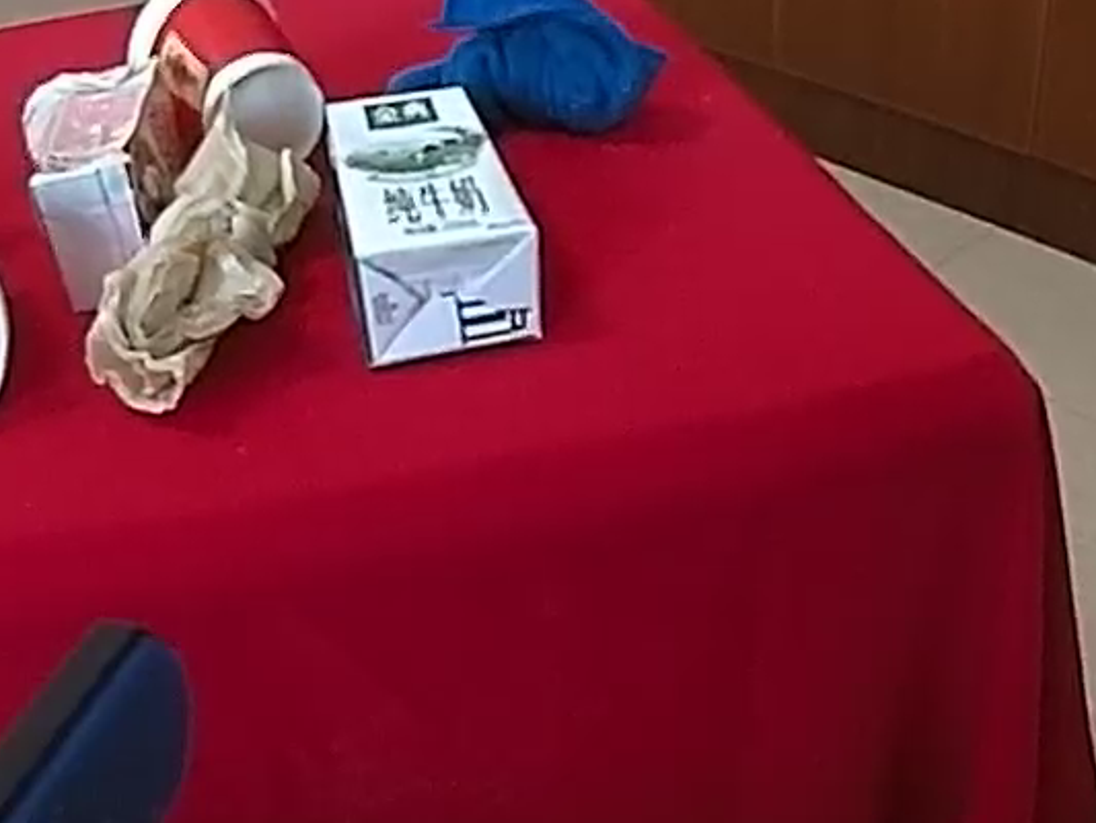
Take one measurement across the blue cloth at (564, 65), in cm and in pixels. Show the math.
Actual size ≈ 9.1 cm
Edges: (437, 19), (648, 95)
Size in the image = sqrt((648 - 437)^2 + (95 - 19)^2) = 224 px
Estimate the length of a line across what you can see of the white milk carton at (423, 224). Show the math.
Actual size ≈ 5.3 cm
Edges: (346, 238), (526, 206)
Size in the image = sqrt((526 - 346)^2 + (238 - 206)^2) = 183 px
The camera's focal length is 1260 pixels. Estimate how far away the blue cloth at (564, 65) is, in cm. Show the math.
Depth = focal length * actual size / size in the image = 1260 * 9.1 / 224 = 51.2 cm
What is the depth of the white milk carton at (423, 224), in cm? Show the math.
Depth = focal length * actual size / size in the image = 1260 * 5.3 / 183 = 36.5 cm
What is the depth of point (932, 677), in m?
0.40
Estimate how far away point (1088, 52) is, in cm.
127.6
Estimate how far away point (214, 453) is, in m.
0.32
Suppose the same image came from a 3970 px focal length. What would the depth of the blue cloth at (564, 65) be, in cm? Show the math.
Depth = focal length * actual size / size in the image = 3970 * 9.1 / 224 = 161.3 cm
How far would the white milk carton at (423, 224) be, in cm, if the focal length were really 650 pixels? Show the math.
Depth = focal length * actual size / size in the image = 650 * 5.3 / 183 = 18.8 cm
